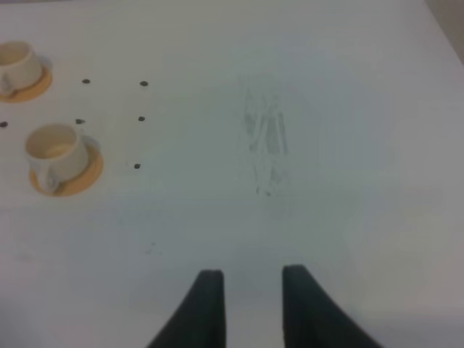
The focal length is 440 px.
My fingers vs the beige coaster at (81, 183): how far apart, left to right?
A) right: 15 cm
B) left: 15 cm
B
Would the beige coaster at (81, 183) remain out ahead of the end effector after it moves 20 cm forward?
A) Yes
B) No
A
